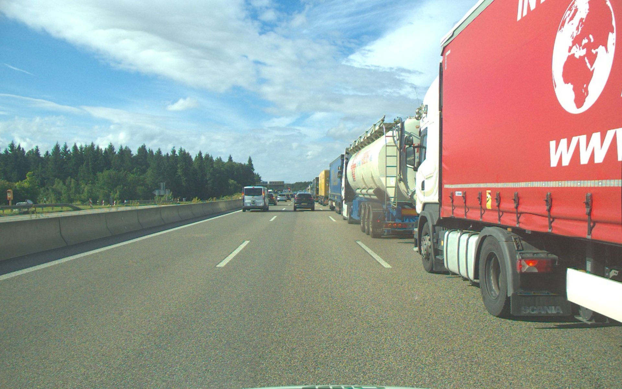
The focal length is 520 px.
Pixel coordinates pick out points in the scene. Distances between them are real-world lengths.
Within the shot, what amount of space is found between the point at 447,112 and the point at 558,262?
354 cm

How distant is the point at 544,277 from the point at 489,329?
0.86 meters

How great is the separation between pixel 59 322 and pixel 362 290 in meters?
4.36

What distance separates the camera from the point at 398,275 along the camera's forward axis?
987 centimetres

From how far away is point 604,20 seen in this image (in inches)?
171

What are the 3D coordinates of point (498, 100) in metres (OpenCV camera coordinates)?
(2.29, -1.09, 6.56)

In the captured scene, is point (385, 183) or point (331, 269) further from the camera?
point (385, 183)

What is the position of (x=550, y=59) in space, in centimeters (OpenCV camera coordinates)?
(234, -126, 524)

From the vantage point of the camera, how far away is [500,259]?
6.79 meters

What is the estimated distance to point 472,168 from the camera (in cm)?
750

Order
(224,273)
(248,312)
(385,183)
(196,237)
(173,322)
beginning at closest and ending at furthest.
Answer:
(173,322), (248,312), (224,273), (385,183), (196,237)

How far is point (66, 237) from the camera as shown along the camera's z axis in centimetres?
1471

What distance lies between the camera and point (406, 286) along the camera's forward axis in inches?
343

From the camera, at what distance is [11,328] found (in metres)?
5.95

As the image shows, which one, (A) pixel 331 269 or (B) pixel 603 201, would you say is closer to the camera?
(B) pixel 603 201

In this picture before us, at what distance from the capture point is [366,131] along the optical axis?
20115mm

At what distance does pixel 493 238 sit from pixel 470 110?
184cm

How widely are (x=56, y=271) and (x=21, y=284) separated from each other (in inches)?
58.6

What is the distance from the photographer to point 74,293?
798 cm

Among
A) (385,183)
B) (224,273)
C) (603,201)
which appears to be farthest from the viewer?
(385,183)

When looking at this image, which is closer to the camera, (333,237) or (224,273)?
(224,273)

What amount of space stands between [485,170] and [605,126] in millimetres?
2706

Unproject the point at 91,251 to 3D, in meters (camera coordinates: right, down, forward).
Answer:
(-5.82, 1.48, 13.57)
